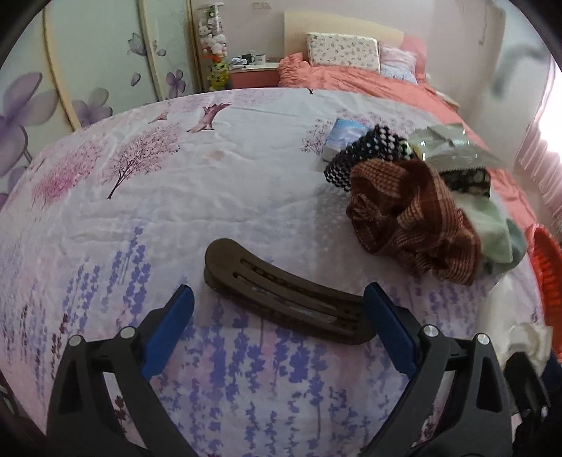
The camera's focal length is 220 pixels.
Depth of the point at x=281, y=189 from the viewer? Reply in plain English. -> Depth: 6.9 inches.
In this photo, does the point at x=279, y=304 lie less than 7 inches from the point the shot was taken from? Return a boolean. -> True
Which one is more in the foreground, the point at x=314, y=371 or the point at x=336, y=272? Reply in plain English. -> The point at x=314, y=371.
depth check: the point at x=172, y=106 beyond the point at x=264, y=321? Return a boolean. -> True
